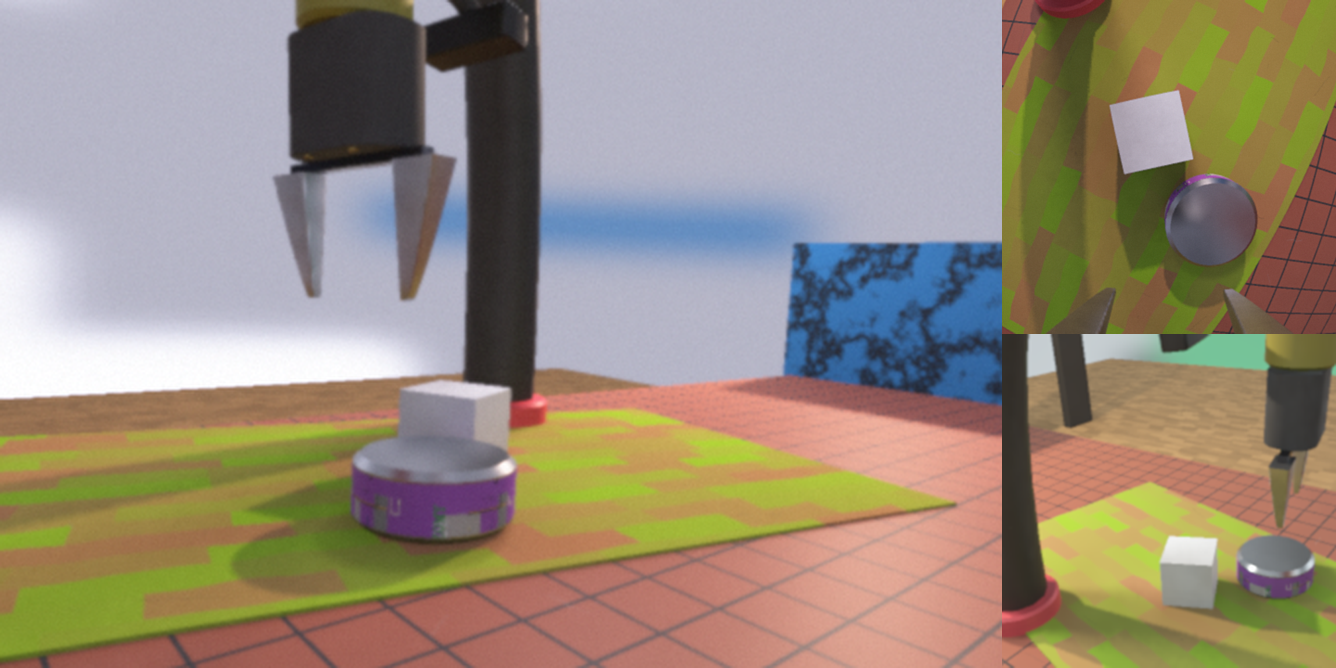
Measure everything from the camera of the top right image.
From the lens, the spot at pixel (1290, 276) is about 286 mm away.
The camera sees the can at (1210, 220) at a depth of 235 mm.
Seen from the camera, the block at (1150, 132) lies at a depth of 206 mm.
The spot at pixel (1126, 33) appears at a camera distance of 248 mm.
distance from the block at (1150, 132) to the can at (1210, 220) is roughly 93 mm
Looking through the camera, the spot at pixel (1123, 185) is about 263 mm away.
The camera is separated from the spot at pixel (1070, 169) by 259 mm.
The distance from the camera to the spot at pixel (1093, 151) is 259 mm.
